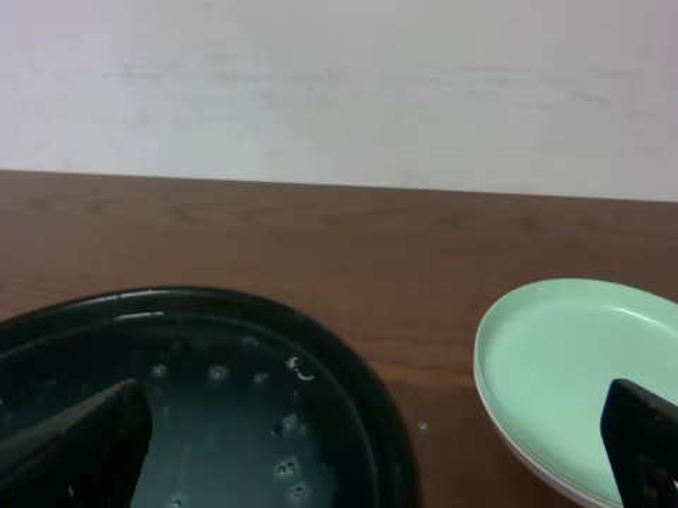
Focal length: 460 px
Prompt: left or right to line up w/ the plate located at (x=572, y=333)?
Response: right

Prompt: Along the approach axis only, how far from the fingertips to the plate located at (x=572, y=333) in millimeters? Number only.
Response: 213

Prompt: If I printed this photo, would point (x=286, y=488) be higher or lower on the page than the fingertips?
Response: lower

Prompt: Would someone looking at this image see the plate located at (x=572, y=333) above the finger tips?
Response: yes

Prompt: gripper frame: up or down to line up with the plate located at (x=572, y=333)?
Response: down

